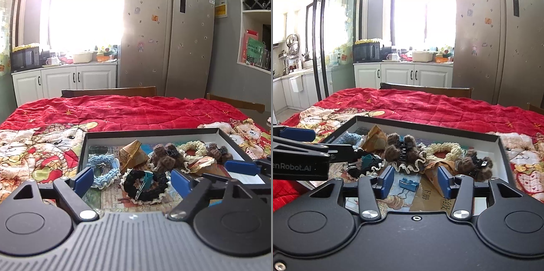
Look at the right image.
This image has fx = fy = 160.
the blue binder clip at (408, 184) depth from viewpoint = 21.2 centimetres
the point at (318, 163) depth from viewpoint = 10.5 centimetres
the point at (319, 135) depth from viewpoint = 35.0 centimetres
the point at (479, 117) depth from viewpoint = 42.0 centimetres
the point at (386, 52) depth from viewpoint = 186.4 centimetres
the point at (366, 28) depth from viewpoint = 194.3 centimetres
